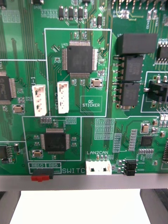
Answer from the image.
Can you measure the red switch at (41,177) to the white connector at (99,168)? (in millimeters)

28

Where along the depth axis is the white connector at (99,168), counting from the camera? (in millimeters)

67

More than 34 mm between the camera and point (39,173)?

Yep.

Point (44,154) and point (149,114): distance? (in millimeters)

53

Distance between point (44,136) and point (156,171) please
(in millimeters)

62

